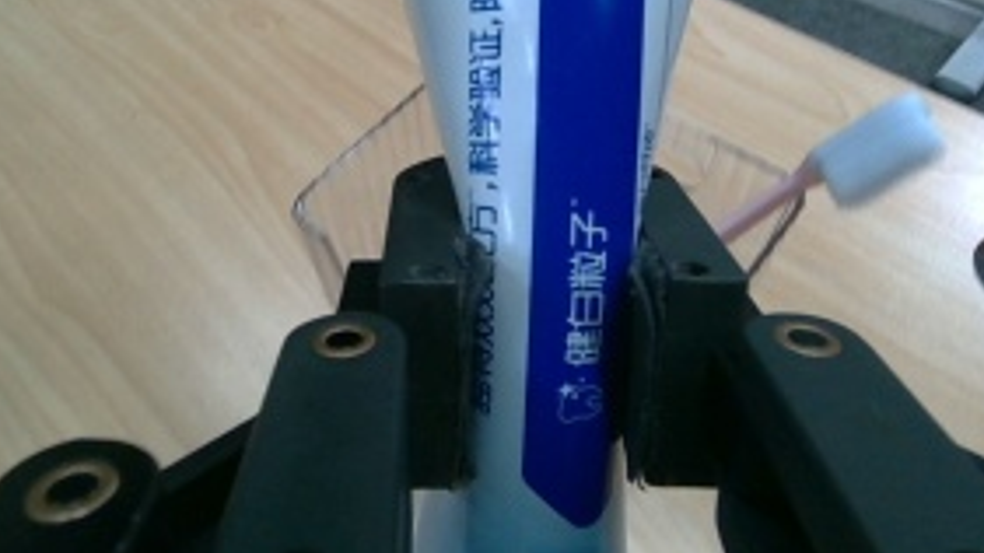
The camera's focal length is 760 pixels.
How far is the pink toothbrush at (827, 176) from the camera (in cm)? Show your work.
Real size ~ 1.6 cm
Edges: (813, 152), (847, 209)
Apparent size = sqrt((847 - 813)**2 + (209 - 152)**2) = 66 px
Distance from the camera = focal length * real size / apparent size = 760 * 1.6 / 66 = 18.4 cm
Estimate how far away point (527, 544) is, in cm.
8.7
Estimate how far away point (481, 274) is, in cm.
8.3
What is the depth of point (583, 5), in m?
0.076
